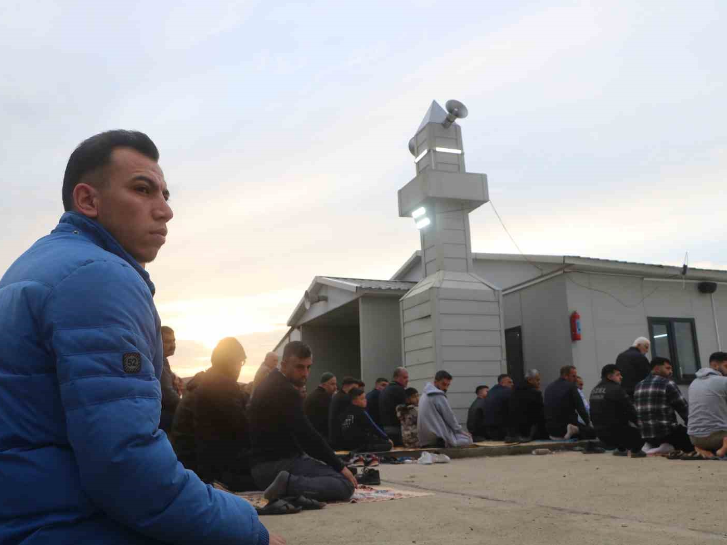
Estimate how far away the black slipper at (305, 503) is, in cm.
544.9
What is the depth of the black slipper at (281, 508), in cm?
521.5
